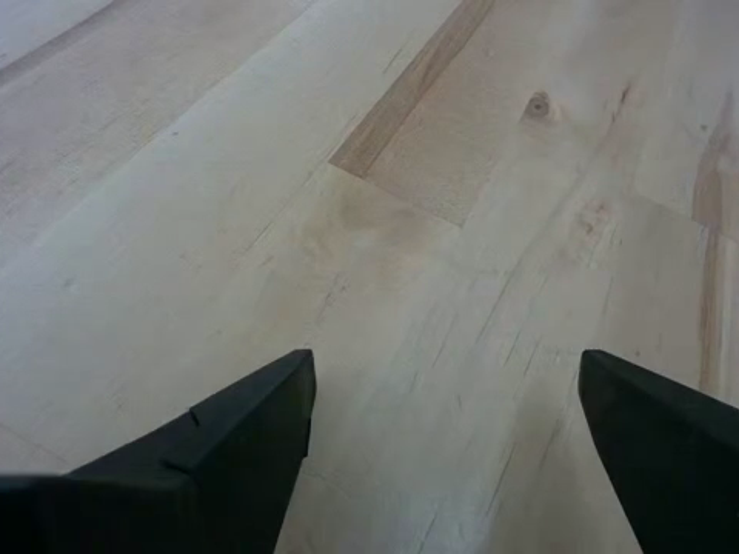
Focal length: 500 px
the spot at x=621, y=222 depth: 15.2 cm
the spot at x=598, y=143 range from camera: 17.0 cm
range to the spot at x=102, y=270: 12.2 cm
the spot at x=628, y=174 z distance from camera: 16.4 cm
